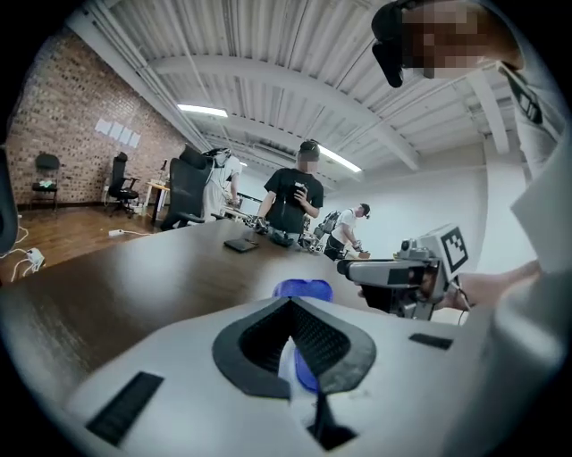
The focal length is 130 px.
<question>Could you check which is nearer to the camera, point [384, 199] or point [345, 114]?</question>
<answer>point [345, 114]</answer>
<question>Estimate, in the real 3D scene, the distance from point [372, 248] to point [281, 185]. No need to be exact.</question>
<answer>2.6 meters</answer>
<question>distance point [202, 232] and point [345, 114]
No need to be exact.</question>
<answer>2.3 meters</answer>
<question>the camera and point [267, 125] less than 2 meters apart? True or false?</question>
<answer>false</answer>
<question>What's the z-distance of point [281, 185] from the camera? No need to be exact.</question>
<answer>1.1 meters</answer>
